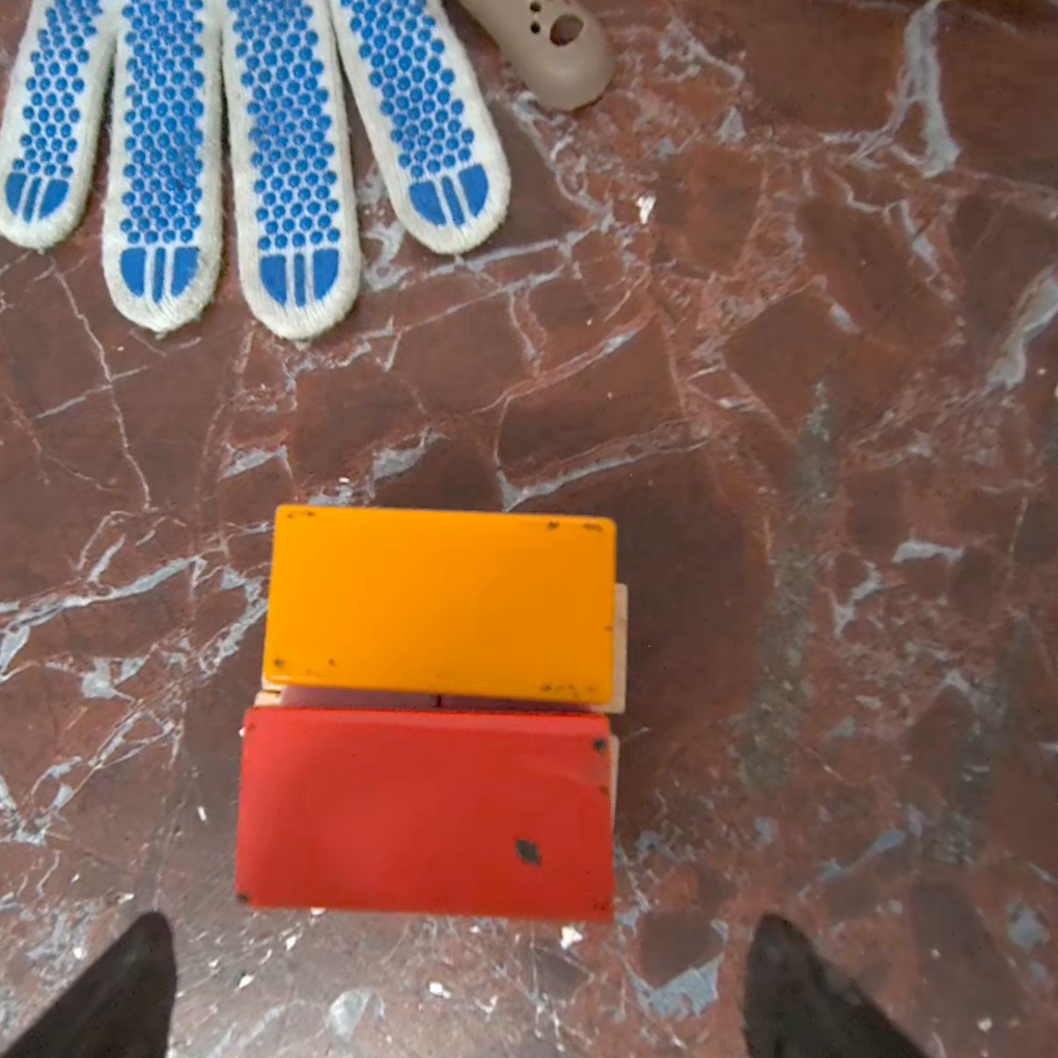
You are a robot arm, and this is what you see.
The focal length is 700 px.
length (the orange block at pixel column 441, row 604) ... 0.058 metres
est. distance the red block at pixel column 423, row 807 to the orange block at pixel column 441, row 604 ... 0.030 metres
